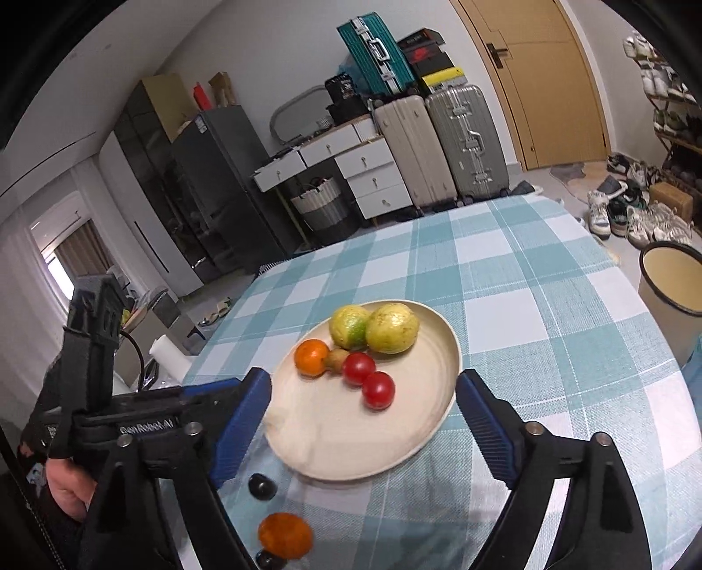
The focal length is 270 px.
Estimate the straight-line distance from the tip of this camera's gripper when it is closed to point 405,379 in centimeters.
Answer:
11.4

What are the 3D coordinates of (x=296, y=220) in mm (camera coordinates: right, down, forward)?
(-529, -654, 2001)

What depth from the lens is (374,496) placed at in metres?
0.162

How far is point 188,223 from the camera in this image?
2.180 m

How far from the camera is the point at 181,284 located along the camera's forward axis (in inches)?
109.20

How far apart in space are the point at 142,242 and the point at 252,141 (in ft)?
6.476

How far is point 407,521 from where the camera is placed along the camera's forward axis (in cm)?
13.7

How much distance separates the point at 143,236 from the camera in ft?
7.736

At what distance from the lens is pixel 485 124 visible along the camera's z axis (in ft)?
3.772

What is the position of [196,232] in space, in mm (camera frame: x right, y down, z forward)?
(-1658, -710, 2237)

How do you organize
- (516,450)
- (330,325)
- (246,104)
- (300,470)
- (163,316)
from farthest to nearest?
(246,104), (163,316), (330,325), (300,470), (516,450)

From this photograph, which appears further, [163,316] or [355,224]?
[355,224]

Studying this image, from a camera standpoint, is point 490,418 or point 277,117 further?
point 277,117

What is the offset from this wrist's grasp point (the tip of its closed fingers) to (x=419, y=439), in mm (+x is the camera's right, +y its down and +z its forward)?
(40, 63, 47)

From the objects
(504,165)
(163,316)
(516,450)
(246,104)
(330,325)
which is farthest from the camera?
(246,104)

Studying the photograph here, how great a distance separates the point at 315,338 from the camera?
28.8 cm

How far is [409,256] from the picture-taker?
0.410 metres

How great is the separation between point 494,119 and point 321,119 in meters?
1.266

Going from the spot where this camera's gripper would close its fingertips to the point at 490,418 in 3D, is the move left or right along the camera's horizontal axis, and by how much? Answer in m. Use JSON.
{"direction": "right", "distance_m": 0.042}

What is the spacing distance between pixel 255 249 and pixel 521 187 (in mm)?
2009

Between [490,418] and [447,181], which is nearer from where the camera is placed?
[490,418]

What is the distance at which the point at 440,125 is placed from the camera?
1236 millimetres

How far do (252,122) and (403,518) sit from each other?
2.583 metres

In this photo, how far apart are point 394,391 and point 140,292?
359.3 cm

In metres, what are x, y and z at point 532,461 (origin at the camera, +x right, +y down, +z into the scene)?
(0.047, 0.044, 0.055)

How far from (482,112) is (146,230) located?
341.0cm

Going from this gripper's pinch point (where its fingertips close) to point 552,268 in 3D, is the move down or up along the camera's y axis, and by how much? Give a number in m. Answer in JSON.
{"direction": "up", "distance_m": 0.077}
